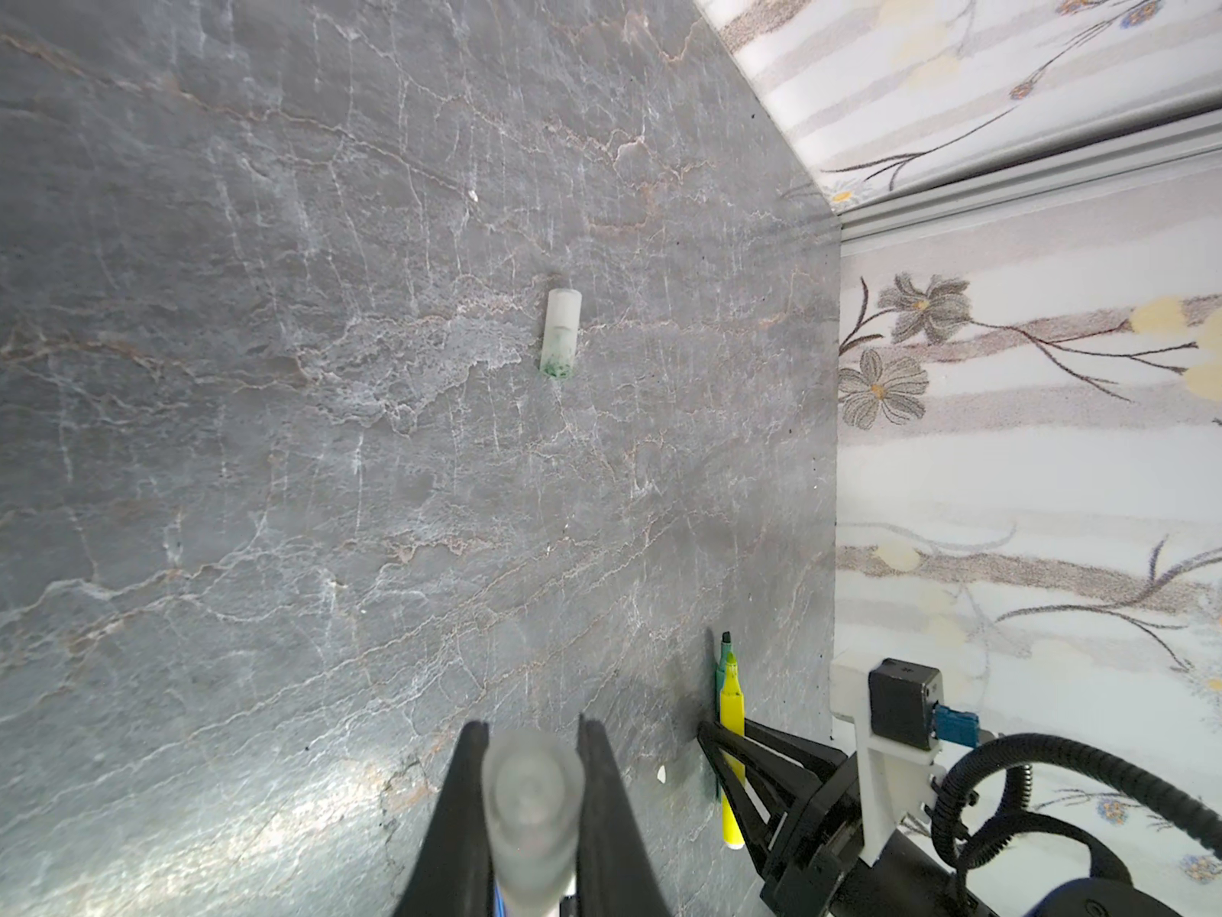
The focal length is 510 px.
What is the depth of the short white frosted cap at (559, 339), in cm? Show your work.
Actual size ≈ 3.8 cm
Opposite edges: (555, 376), (566, 288)
Size in the image = √((566 − 555)² + (376 − 288)²) = 89 px
Depth = focal length × actual size / size in the image = 510 × 3.8 / 89 = 21.8 cm
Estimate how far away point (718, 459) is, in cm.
37.8
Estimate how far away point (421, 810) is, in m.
0.190
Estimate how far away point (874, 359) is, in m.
0.688
